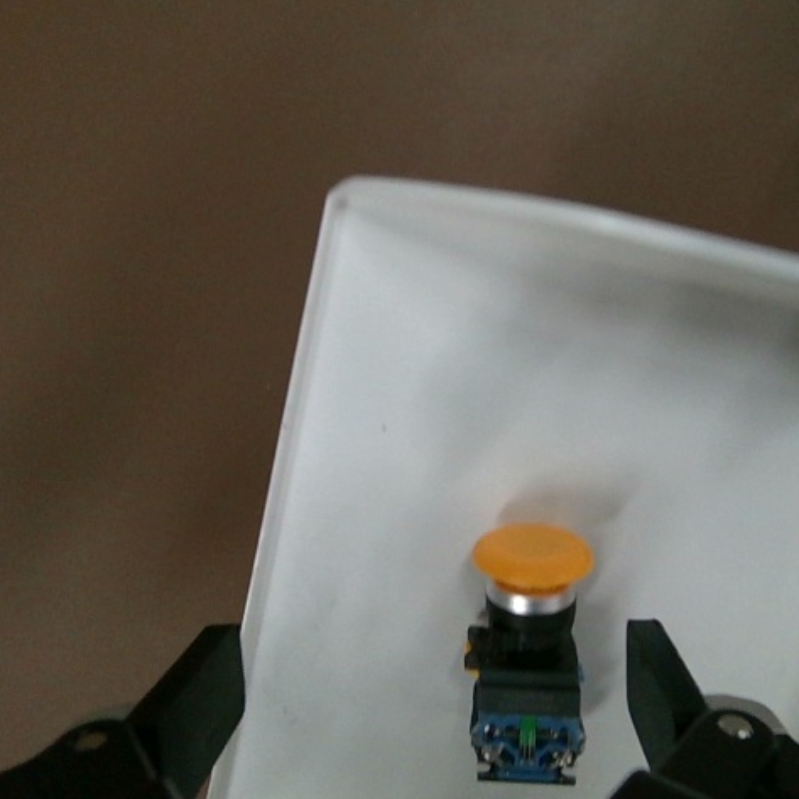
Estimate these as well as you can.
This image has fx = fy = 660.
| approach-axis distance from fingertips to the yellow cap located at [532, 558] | 5.9 centimeters. |
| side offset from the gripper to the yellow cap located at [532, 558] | Right 3.0 centimeters. |
